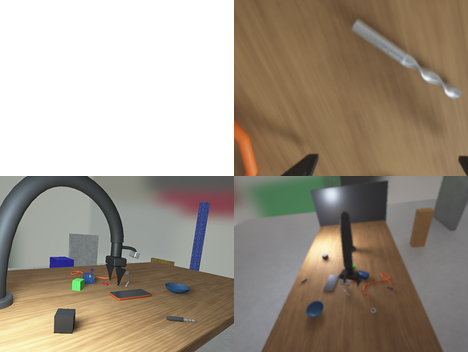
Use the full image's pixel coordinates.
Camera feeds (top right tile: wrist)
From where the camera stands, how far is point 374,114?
0.126m

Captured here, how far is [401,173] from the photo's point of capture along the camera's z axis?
0.459 feet

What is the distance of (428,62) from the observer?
112mm

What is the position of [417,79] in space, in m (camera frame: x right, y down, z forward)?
(0.039, -0.005, 0.116)

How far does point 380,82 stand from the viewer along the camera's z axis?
0.118 m

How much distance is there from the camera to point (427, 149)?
0.433ft

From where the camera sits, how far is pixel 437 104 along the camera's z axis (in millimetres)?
121

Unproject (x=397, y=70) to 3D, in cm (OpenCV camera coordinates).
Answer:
(2.7, -1.0, 11.5)

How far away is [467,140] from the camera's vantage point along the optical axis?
0.128 meters

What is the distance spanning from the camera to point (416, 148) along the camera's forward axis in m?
0.132

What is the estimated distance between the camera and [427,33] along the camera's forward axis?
10.7 centimetres
